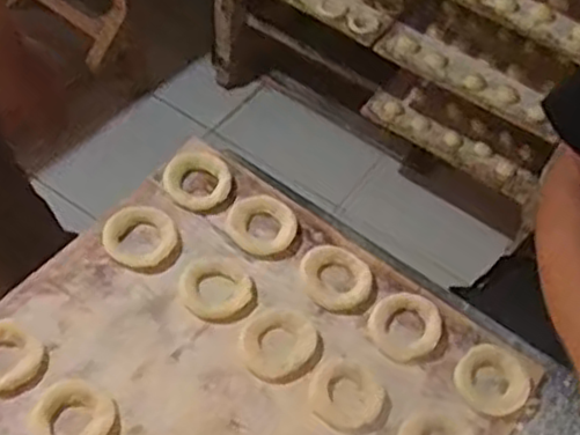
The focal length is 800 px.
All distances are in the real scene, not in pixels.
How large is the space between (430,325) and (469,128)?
45.54 inches

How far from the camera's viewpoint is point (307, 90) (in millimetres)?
2101

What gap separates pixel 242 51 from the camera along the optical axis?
2086mm

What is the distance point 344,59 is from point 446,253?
58.3 cm

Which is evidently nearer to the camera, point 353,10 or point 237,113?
point 353,10

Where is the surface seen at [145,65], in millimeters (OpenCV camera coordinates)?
(-395, -416, 2195)

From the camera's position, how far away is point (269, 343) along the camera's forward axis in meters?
0.725

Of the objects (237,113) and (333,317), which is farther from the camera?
(237,113)

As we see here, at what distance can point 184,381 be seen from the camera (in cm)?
70.5

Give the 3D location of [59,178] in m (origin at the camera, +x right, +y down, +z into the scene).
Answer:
(-0.588, -0.099, 2.051)

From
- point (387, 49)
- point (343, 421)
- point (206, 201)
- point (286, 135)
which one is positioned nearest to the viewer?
point (343, 421)

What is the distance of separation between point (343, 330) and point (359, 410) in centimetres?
7.6

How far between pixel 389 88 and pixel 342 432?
1.443 metres

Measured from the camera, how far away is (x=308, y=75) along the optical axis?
208.1 cm

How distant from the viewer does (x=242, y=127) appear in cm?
216.2

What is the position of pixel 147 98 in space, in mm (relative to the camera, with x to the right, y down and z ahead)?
(-384, -320, 2164)

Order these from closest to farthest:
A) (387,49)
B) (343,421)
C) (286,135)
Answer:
(343,421) < (387,49) < (286,135)

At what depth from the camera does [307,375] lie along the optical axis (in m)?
0.709

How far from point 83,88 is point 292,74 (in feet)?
1.794

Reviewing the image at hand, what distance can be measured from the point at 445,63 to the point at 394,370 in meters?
1.116

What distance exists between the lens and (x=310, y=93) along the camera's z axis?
2.097 meters

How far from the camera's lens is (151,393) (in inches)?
27.32

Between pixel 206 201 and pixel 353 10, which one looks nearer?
pixel 206 201
